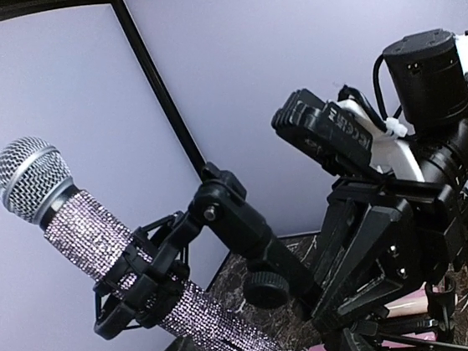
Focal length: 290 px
If pixels are streamed from the bottom row upward, does the microphone arrive before the knob?
Answer: no
An arrow drawn on the photo from the knob to the microphone points which way horizontally, right or left?
Answer: left
With the camera turning leftward, would whatever is at the centre of the current view leave the shot later or earlier than the microphone?
Answer: earlier
Viewing this photo on a small screen that starts at the top and scrolls down, which of the knob or the microphone comes into view first?
Answer: the microphone
